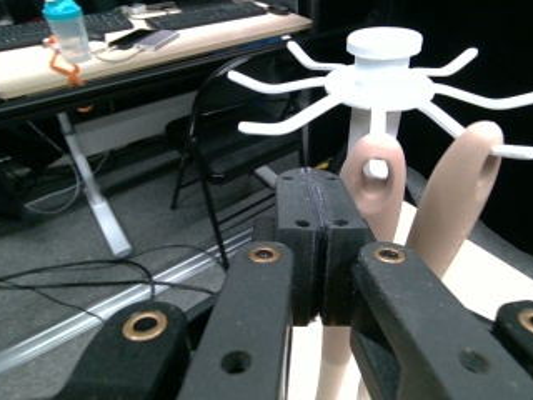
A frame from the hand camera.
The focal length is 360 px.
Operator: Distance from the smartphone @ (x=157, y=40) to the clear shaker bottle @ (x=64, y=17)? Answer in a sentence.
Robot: The clear shaker bottle @ (x=64, y=17) and the smartphone @ (x=157, y=40) sit about 25.9 cm from each other.
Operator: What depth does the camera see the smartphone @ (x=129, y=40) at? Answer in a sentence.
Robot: The z-distance from the camera to the smartphone @ (x=129, y=40) is 113.0 cm.
